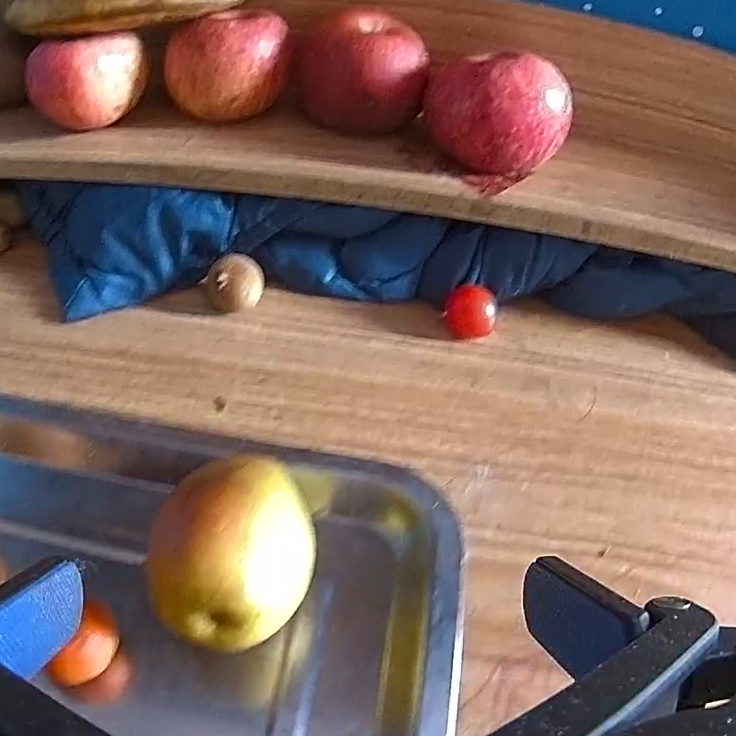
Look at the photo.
- If the camera's near clipping plane were pushed steadily outward, which of the cherry tomato at 468,312 or the green-yellow pear at 232,564 would get clipped first?
= the green-yellow pear
- If I exchange the positions of the dark blue quilted jacket at 386,261 and the green-yellow pear at 232,564, which way does the dark blue quilted jacket at 386,261 travel in this photo, left or right?
= left
- Should someone behind the camera, looking the same way, grab the small kiwi at 235,283 with their left or right hand to avoid reaching across their body?
= left
- If you listed the objects in the order a Hebrew reader scans a line, which comes first, the small kiwi at 235,283 or the cherry tomato at 468,312?
= the cherry tomato
- If a tool sweeps the green-yellow pear at 232,564 rightward in the camera image, does the green-yellow pear at 232,564 get closer to the cherry tomato at 468,312?
= yes
